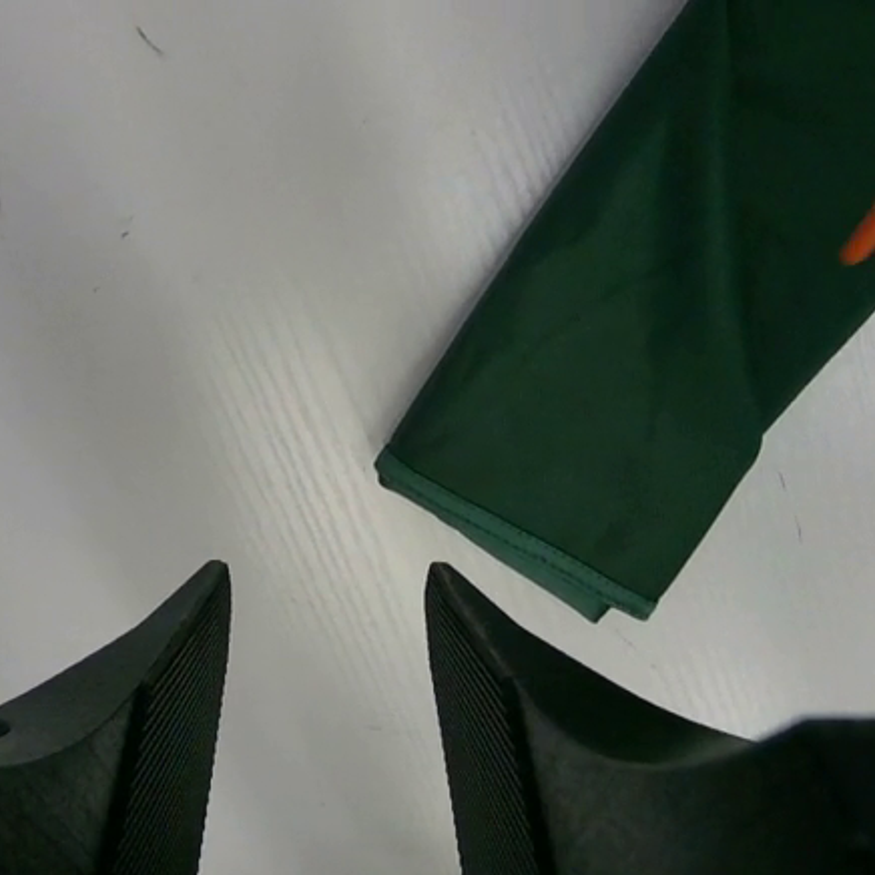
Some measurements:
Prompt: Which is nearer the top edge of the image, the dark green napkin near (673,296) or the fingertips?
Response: the dark green napkin near (673,296)

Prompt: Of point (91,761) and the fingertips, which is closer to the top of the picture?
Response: the fingertips

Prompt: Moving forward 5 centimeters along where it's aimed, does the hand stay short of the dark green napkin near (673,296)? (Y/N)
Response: Y

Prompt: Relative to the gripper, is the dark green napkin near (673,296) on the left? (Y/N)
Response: N

